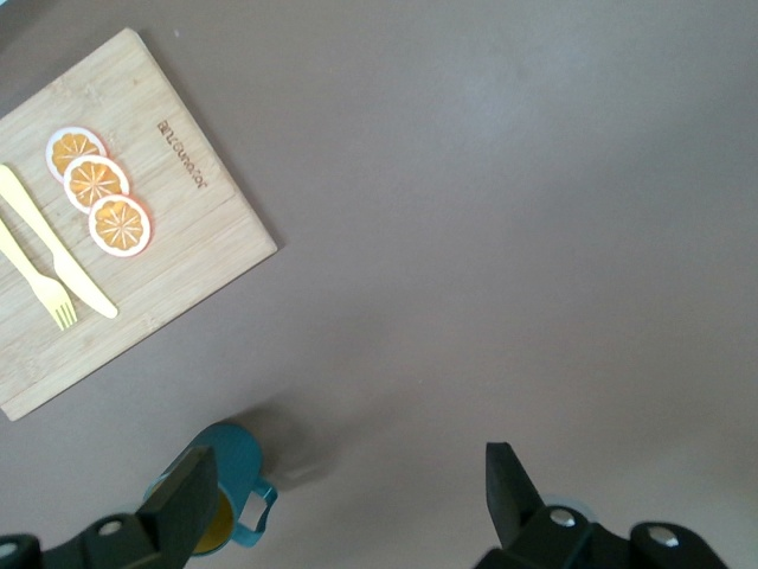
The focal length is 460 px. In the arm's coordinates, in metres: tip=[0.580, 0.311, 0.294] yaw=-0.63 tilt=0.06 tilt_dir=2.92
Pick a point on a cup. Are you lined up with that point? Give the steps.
Cup: pixel (238, 451)
Spot straight below the gripper: (383, 306)
Gap right in the picture ≈ -0.137 m
Gap up in the picture ≈ -0.132 m
Picture right, in the arm's axes = (cos(yaw), sin(yaw)) = (cos(-0.63), sin(-0.63)) = (0.808, -0.589)
Picture up, in the arm's axes = (-sin(yaw), cos(yaw)) = (0.589, 0.808)
Move = gap right × picture right + gap up × picture up = -0.137 × (0.808, -0.589) + (-0.132) × (0.589, 0.808) = (-0.188, -0.026) m
Goal = tip + move = (0.580, 0.311) + (-0.188, -0.026) = (0.392, 0.285) m
Length of the move = √((-0.188)² + (-0.026)²) = 0.190 m
Lined up (within 0.02 m)? 0.190 ≥ 0.02, so no
